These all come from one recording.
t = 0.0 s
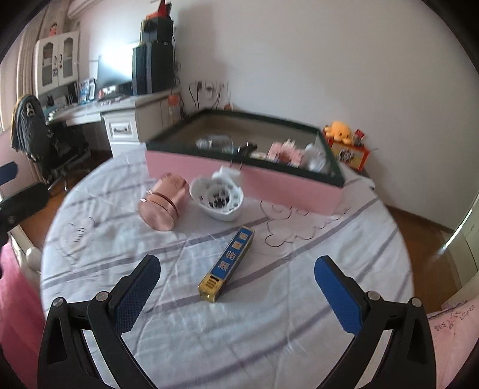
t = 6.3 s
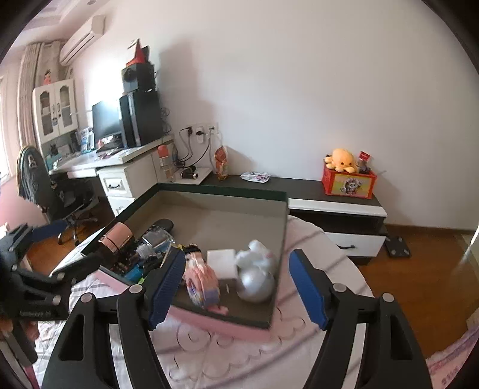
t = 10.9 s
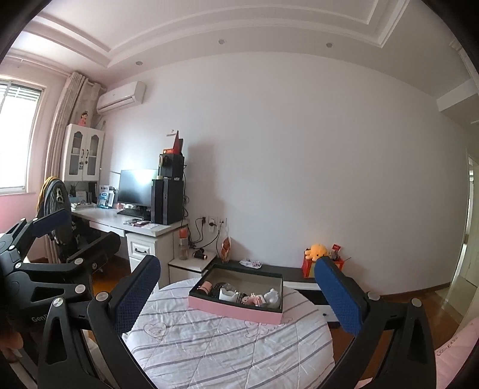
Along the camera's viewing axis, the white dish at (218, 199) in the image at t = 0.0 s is 0.202 metres out.
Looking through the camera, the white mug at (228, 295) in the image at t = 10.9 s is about 0.498 metres away.
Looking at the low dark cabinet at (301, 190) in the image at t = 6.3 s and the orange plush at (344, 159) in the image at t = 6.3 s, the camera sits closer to the orange plush.
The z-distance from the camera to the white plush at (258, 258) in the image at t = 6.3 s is 0.202 metres.
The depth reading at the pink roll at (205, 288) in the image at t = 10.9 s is 0.533 metres.
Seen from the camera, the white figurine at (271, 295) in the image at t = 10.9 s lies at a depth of 0.521 metres.
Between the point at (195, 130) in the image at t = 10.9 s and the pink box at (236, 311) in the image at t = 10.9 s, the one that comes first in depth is the pink box at (236, 311) in the image at t = 10.9 s.
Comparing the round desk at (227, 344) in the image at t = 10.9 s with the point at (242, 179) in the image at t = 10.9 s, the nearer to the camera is the round desk at (227, 344) in the image at t = 10.9 s.
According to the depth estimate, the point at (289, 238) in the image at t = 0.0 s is 0.195 metres from the camera.
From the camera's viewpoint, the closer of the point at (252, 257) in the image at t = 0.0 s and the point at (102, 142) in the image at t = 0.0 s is the point at (252, 257) in the image at t = 0.0 s.
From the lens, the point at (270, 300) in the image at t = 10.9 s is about 0.501 metres away.
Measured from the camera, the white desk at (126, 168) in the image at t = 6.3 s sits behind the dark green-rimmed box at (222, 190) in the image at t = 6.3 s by 0.540 metres.
